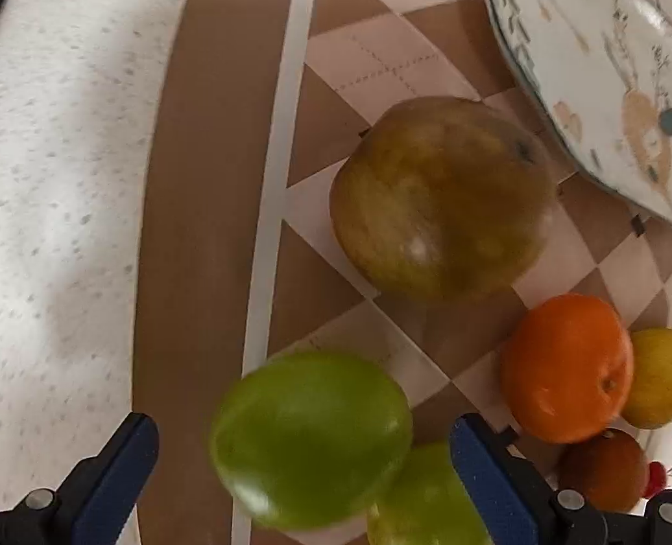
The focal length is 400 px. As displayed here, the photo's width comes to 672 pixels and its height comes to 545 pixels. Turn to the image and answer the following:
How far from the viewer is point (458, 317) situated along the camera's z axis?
0.130 m

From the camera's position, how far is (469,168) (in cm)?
7.5

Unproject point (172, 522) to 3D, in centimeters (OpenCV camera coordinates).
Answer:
(-5.5, 8.6, 10.9)

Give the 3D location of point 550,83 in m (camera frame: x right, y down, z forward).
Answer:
(0.081, -0.072, 0.122)

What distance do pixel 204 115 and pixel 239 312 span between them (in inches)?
2.29

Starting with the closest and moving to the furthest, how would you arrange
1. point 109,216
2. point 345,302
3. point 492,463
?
point 492,463 < point 109,216 < point 345,302

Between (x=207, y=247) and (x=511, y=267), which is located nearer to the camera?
(x=511, y=267)

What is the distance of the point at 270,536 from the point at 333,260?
101 mm

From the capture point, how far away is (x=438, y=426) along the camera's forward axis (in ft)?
0.434

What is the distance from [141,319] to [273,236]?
45 millimetres

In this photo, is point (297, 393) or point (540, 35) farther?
point (540, 35)

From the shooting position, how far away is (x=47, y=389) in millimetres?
96

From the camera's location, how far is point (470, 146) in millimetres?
75

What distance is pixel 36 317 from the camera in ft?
0.309

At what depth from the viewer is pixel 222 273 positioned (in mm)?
108

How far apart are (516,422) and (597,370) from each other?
45 millimetres

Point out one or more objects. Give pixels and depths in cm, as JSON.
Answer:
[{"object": "green fruit", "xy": [309, 440], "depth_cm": 8.9}, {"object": "large brownish-green fruit", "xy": [442, 197], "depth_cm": 7.7}]

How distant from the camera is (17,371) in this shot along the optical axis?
0.304ft
